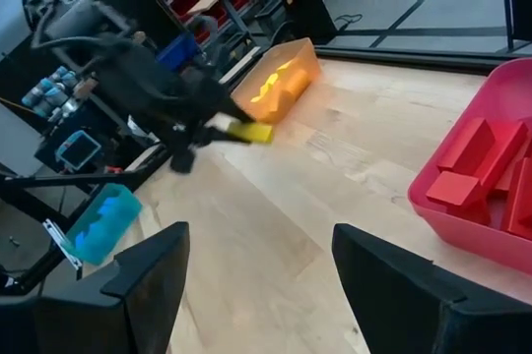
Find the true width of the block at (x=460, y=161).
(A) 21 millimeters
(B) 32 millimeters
(B) 32 millimeters
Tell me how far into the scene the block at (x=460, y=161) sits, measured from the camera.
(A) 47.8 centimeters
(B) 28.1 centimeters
(B) 28.1 centimeters
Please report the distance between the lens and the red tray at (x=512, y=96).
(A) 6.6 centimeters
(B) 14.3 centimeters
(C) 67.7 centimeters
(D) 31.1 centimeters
(D) 31.1 centimeters
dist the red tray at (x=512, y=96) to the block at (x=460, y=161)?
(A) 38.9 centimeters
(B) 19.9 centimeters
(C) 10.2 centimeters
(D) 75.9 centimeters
(C) 10.2 centimeters
